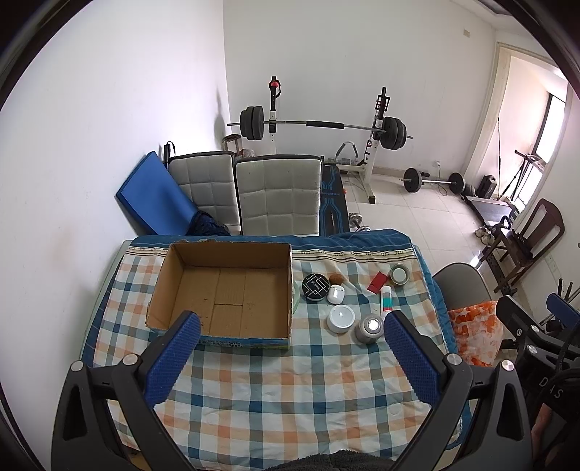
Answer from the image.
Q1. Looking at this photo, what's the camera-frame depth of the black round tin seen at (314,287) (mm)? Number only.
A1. 584

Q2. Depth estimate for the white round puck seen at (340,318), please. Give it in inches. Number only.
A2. 20.3

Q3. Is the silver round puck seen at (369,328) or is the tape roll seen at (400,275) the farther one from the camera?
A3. tape roll

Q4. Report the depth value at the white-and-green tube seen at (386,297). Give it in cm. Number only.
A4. 56.0

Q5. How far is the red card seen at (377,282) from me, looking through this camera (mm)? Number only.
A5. 604

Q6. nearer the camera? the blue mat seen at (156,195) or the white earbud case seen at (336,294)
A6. white earbud case

